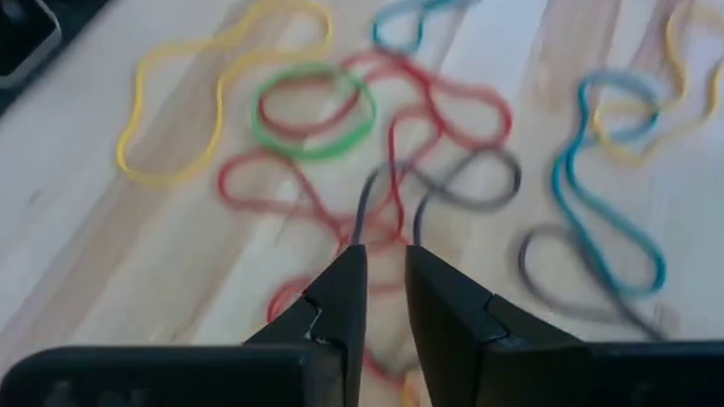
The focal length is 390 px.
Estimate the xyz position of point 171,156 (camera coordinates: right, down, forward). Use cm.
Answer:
(-9.1, -2.2, 18.7)

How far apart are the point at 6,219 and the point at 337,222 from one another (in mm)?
147

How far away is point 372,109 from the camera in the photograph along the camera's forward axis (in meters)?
0.20

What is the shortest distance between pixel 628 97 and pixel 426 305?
0.670ft

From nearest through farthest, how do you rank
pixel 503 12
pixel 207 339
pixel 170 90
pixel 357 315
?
pixel 357 315 < pixel 207 339 < pixel 170 90 < pixel 503 12

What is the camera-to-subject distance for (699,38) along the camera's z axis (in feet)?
0.78

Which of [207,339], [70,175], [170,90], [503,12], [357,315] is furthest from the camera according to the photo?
[503,12]

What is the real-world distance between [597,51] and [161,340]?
0.892ft

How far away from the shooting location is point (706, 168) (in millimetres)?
204

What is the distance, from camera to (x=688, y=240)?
18.9 cm

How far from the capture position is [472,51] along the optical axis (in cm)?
22.4

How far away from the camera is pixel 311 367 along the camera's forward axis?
0.113 feet

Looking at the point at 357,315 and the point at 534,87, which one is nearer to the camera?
the point at 357,315

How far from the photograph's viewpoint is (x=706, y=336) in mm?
173

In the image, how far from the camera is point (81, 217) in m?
0.17

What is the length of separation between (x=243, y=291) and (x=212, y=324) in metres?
0.02

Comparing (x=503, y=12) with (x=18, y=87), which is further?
(x=503, y=12)

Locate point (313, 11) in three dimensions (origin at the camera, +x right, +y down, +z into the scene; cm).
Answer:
(-2.8, -11.2, 22.7)

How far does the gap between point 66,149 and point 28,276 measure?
61 millimetres

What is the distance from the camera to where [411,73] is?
215 mm

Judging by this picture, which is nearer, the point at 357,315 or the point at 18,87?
the point at 357,315

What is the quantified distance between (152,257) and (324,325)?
5.32 inches

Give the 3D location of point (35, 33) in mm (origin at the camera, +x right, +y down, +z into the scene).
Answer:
(-157, -82, 185)
